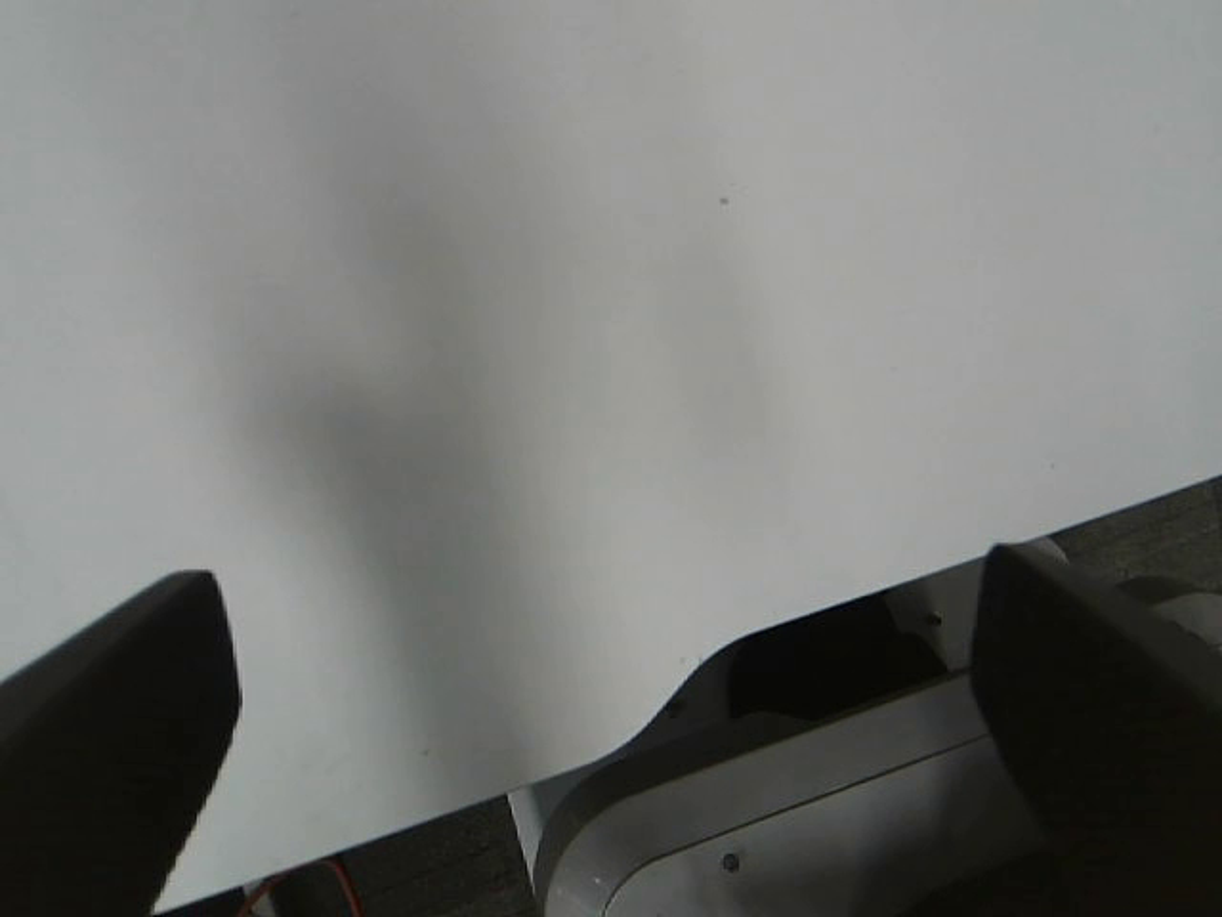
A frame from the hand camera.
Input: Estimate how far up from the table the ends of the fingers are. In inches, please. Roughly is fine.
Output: Around 7 in
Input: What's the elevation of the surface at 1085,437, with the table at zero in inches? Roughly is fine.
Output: Around 0 in
